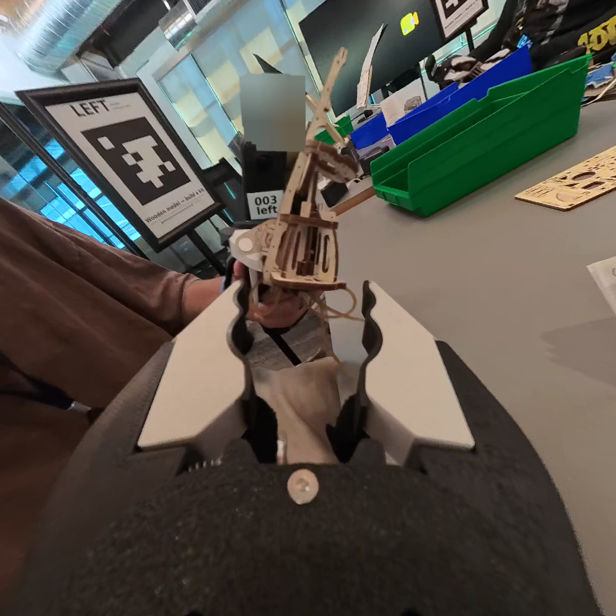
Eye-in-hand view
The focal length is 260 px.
Where along the depth axis is the wooden part sheet located at (573, 186), counting from the camera? No need to be exact.
Roughly 32 cm.
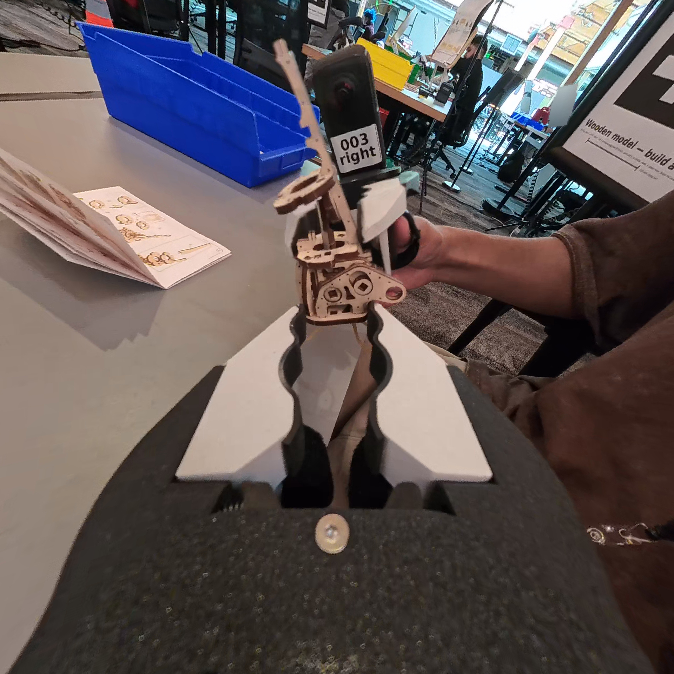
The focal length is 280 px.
Where along the depth axis is the grey table located at (73, 364), counting from the camera? No need to be exact.
Roughly 20 cm.
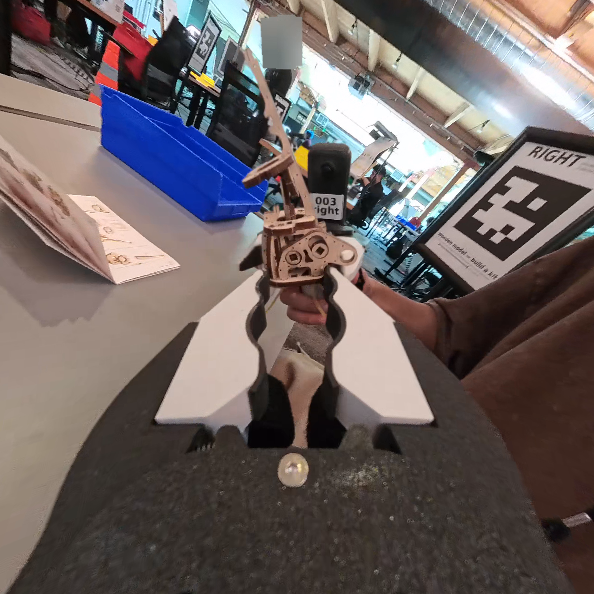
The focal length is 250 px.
Where along the depth axis is the blue bin located at (167, 151), counting from the camera? No need to be exact.
Roughly 45 cm.
